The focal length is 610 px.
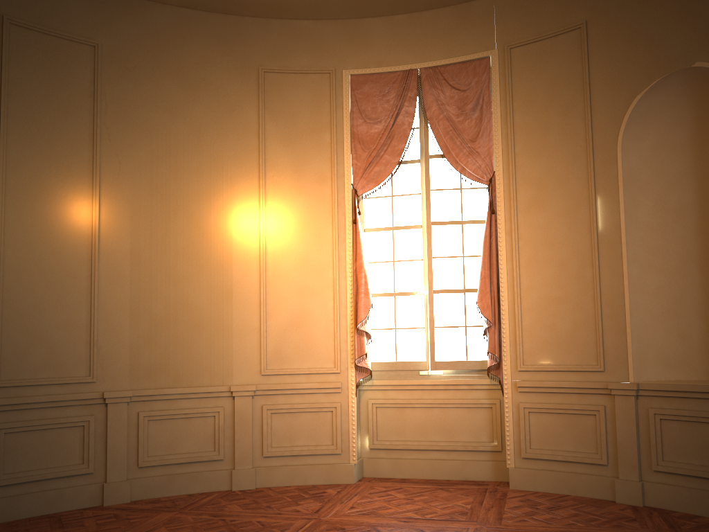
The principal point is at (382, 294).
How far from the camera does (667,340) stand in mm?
4735

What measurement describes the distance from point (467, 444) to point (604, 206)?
7.66 ft

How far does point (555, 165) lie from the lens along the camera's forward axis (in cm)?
506

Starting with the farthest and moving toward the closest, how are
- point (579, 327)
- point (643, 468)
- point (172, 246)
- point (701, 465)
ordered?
point (172, 246) → point (579, 327) → point (643, 468) → point (701, 465)

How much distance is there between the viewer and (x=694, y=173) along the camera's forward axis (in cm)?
475

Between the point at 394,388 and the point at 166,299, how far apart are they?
2154 mm

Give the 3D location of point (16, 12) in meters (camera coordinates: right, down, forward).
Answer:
(-2.84, -2.19, 4.76)

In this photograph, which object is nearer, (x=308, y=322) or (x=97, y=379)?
(x=97, y=379)

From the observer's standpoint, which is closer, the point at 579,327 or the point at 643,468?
the point at 643,468

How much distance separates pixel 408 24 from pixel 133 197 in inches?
115

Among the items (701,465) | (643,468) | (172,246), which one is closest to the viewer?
(701,465)

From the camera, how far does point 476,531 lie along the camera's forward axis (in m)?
3.95

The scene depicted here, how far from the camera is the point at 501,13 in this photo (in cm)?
538

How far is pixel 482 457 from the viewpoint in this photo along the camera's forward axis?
17.8 feet

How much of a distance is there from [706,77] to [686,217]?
1.02 m

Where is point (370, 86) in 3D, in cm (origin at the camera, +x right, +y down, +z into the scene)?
(-12, -192, 565)

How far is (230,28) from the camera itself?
5.62 metres

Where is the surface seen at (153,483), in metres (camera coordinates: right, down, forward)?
(-1.89, 1.55, 5.05)

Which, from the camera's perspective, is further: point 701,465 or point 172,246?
point 172,246

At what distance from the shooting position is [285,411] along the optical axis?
5.43 meters

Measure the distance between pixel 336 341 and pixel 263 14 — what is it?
3080 mm

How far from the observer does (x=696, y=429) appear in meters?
4.26

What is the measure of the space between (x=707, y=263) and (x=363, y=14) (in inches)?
145
